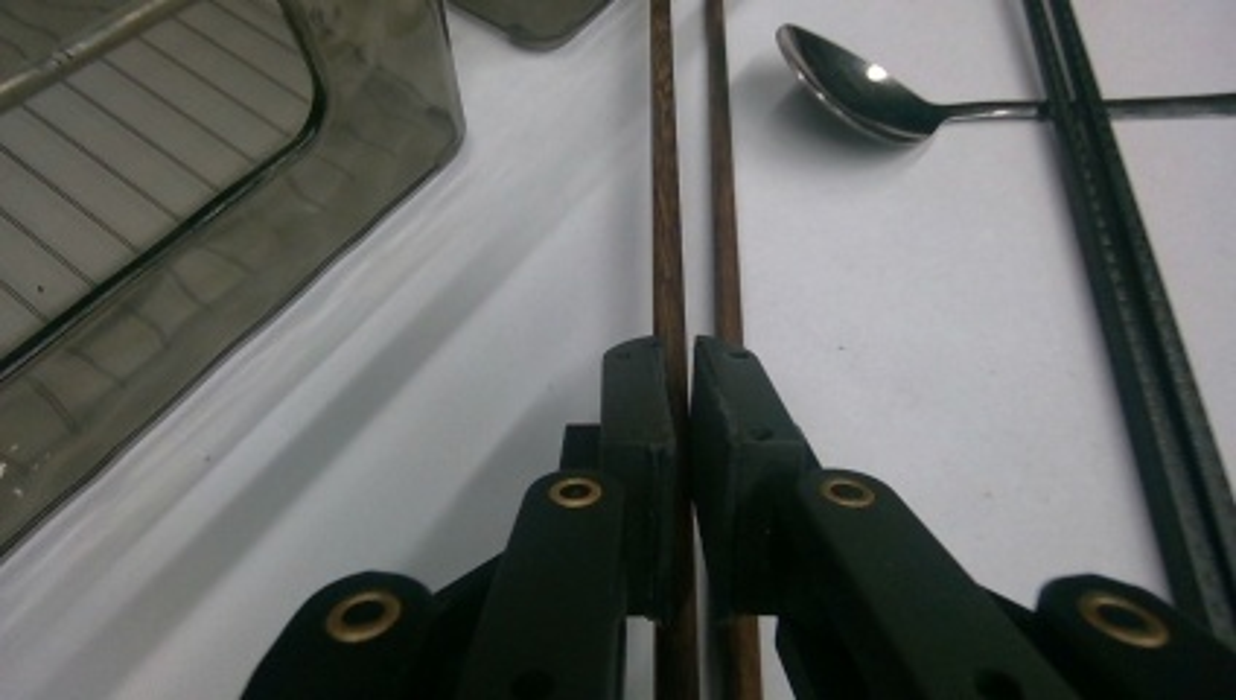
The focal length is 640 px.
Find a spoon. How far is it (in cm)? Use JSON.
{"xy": [846, 80], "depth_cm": 14.8}
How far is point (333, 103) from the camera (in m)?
0.111
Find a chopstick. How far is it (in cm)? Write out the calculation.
Position in the image: (1187, 488)
Edge pixels: (1104, 329), (1169, 311)
Span in pixels = √((1169 - 1104)² + (329 - 311)²) = 67 px
Physical span ≈ 1.4 cm
Distance = focal length · physical span / span in pixels = 640 · 1.4 / 67 = 13.4 cm
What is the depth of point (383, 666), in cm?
5.1
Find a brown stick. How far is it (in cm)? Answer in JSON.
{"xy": [674, 631], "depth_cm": 8.4}
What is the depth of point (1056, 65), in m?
0.174
